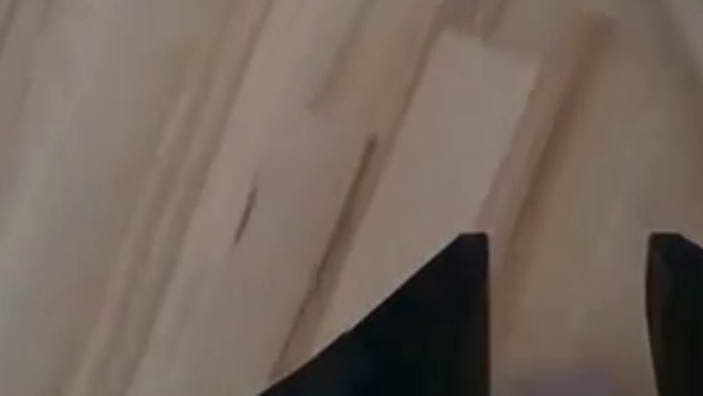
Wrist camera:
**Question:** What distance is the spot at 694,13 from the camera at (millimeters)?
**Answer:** 238 mm

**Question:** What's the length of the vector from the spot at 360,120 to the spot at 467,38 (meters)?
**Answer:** 0.053 m

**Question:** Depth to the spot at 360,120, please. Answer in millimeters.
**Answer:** 321 mm

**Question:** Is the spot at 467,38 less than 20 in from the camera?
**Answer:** yes

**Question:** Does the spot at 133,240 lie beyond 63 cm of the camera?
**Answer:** no

